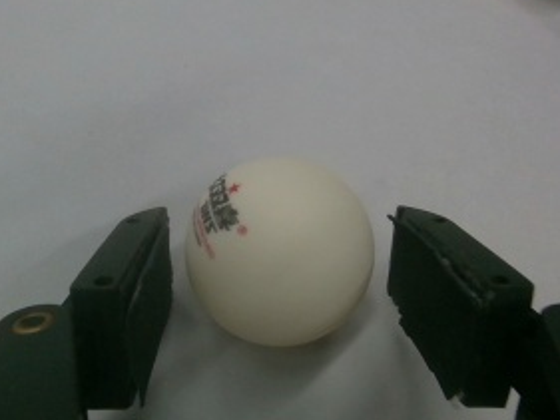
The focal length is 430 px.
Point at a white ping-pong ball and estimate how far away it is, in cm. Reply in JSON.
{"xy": [280, 249], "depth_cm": 7.7}
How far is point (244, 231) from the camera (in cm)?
7.7
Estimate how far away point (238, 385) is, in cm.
9.8
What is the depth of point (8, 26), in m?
0.150
